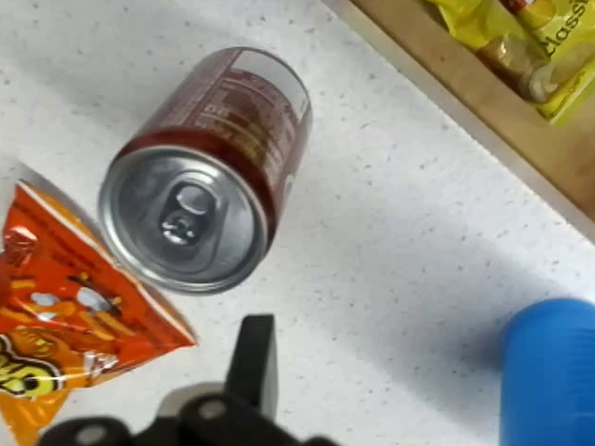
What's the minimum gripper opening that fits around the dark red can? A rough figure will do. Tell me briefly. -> Looks like 0.05 m.
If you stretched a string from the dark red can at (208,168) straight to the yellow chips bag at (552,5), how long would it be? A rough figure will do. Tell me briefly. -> Straight line: 0.24 m.
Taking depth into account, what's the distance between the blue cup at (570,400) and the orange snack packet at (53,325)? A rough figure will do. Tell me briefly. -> I get 0.23 m.
